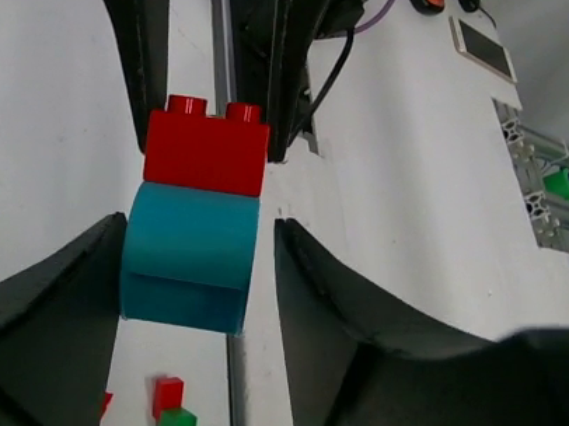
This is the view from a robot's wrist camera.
**Question:** Does the green stub @ <177, 425> lie left or right of the jaws?
**Answer:** Left

